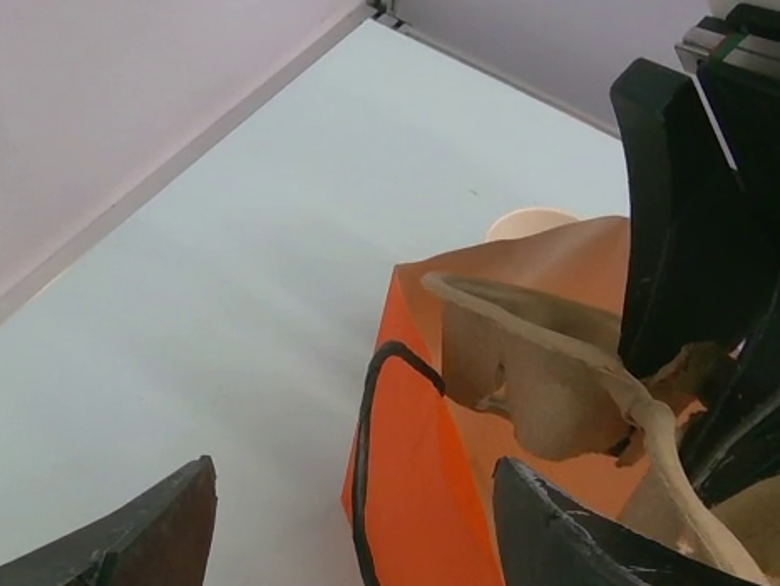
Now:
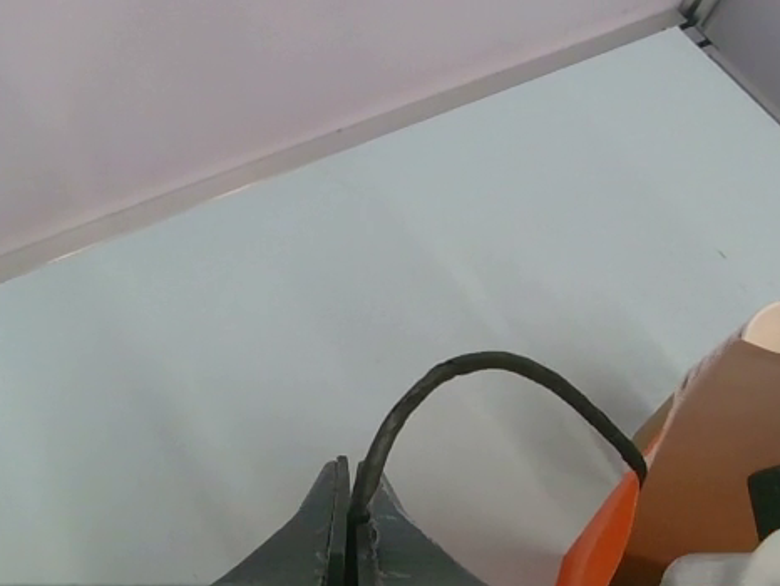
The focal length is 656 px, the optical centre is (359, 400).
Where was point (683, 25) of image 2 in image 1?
[375, 15]
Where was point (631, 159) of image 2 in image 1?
[374, 140]
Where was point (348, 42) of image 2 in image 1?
[89, 129]
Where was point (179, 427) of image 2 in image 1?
[72, 514]
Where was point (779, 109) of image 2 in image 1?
[478, 57]
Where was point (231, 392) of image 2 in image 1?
[106, 465]
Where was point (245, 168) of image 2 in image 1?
[41, 268]
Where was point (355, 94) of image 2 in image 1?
[116, 169]
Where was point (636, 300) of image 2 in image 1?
[420, 253]
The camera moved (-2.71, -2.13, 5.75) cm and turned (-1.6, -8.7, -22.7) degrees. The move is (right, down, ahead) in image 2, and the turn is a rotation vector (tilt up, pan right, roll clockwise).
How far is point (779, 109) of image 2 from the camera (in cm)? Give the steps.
Match in image 1: (478, 57)
Lens distortion: small
Corrected for the turn = (478, 57) rotated by (1.6, 8.7, 22.7) degrees = (723, 112)
Parallax in x = 723 − 779 = -56 px
Pixels from centre = 723 − 359 = 364 px
Depth = (focal length × move right − pixels from centre × move ahead) ÷ parallax = (656 × (-2.71) − 364 × 5.75) ÷ (-56) = (-1777.76 − 2093) ÷ (-56) = -3870.76 ÷ (-56) = 69.1 cm
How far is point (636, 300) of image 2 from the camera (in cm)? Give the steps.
Match in image 1: (420, 253)
Lens distortion: small
Corrected for the turn = (420, 253) rotated by (1.6, 8.7, 22.7) degrees = (579, 285)
Parallax in x = 579 − 636 = -57 px
Pixels from centre = 579 − 359 = 220 px
Depth = (focal length × move right − pixels from centre × move ahead) ÷ parallax = (656 × (-2.71) − 220 × 5.75) ÷ (-57) = (-1777.76 − 1265) ÷ (-57) = -3042.76 ÷ (-57) = 53.4 cm
